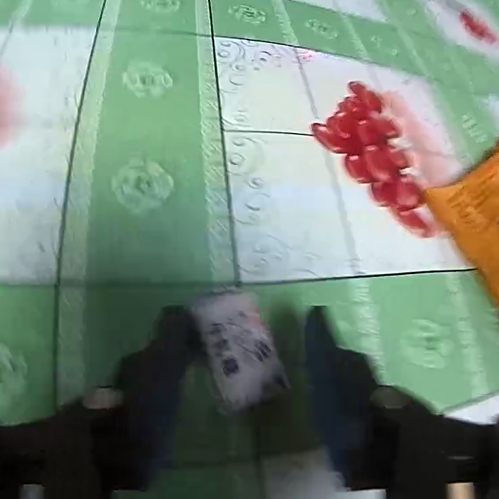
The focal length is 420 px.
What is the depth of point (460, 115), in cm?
24.3
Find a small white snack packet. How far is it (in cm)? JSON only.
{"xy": [239, 354], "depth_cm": 11.8}
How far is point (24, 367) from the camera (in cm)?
10.8
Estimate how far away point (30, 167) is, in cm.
14.4
